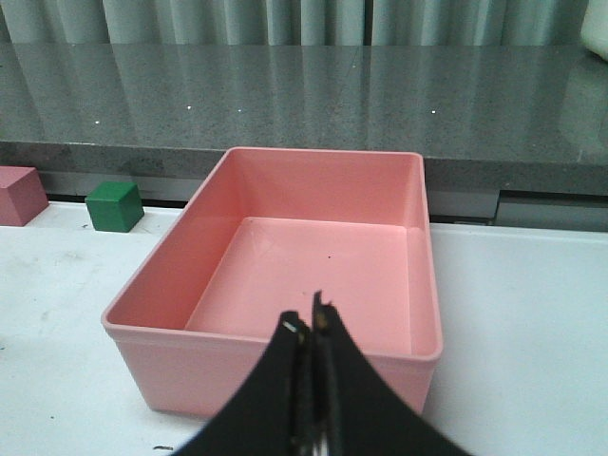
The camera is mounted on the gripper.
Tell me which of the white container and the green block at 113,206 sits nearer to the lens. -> The green block.
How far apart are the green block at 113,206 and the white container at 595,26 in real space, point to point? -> 92.5 cm.
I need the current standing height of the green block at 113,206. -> 5.0 cm.
